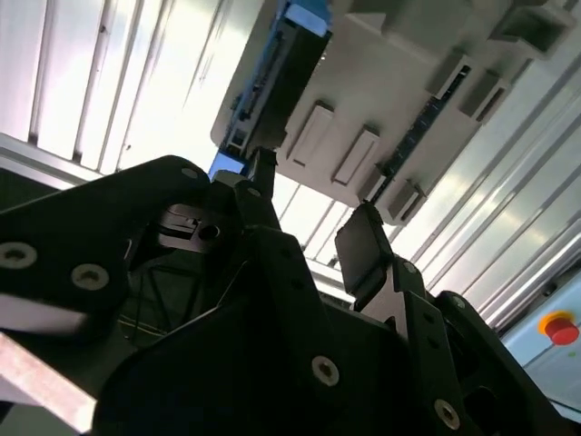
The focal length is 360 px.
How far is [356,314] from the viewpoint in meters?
0.09

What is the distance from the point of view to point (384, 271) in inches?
4.71

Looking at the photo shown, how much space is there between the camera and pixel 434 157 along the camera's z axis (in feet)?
1.09

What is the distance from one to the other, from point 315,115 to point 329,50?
51mm

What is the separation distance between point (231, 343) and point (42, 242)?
0.04m

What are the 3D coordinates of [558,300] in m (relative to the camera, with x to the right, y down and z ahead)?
(0.294, 0.091, 0.388)

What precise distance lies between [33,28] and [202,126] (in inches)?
5.86

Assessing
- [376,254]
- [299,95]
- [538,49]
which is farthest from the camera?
[538,49]

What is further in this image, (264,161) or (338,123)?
(338,123)

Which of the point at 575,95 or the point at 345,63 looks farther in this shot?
the point at 575,95

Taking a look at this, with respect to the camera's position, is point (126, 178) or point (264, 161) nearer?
point (126, 178)

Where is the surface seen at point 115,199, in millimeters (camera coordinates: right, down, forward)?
(-39, -4, 82)

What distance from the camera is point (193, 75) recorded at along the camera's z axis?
303mm

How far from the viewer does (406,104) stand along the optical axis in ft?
1.01

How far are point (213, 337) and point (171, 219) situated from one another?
0.130ft

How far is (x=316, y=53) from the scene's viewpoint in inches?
5.94

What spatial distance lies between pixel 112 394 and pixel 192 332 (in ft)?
0.06

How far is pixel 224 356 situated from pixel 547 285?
0.47 metres

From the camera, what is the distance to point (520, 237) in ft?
1.26

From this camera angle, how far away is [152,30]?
285mm

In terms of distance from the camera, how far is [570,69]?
0.30 m

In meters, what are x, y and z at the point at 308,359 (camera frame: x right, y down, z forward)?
(0.003, 0.025, 0.063)

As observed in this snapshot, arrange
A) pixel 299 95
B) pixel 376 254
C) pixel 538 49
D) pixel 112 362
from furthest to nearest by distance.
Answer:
pixel 538 49, pixel 299 95, pixel 376 254, pixel 112 362
